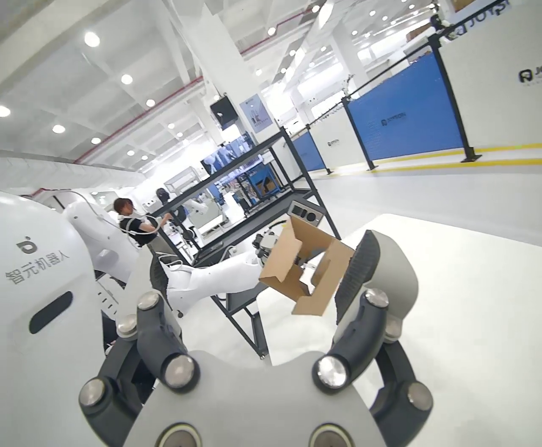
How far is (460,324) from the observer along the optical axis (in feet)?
1.090

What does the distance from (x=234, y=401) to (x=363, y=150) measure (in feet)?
9.597

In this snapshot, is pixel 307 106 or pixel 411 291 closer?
pixel 411 291

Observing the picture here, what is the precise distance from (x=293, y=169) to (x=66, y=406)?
13.217ft

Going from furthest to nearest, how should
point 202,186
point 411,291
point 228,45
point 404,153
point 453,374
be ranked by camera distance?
point 228,45 > point 404,153 > point 202,186 > point 453,374 > point 411,291

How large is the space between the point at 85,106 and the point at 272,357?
6.051 metres

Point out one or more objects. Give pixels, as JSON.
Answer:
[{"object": "carton", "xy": [302, 266]}]

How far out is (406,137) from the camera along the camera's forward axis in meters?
2.021

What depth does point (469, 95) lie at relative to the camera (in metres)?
1.426

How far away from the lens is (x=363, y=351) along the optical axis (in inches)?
2.44

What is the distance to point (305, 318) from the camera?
54.3 centimetres

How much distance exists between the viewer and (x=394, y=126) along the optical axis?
81.58 inches

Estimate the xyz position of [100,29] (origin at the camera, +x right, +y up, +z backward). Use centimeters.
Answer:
(-287.1, 332.7, -325.8)

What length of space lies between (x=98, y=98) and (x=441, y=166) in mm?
6166

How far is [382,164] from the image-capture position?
2515mm

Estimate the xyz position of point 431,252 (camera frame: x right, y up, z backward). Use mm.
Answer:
(424, -87, -498)

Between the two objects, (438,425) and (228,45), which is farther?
(228,45)

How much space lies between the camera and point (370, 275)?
0.263ft
